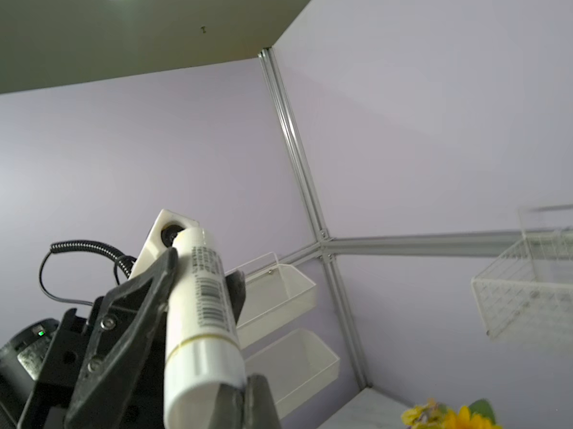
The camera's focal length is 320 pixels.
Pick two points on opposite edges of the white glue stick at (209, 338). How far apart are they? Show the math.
Actual span ≈ 2.3 cm
Edge pixels: (166, 337), (237, 339)
Span in the image = √((237 − 166)² + (339 − 337)²) = 71 px
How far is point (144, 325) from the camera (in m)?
0.13
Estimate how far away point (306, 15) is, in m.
0.77
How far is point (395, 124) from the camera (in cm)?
64.8
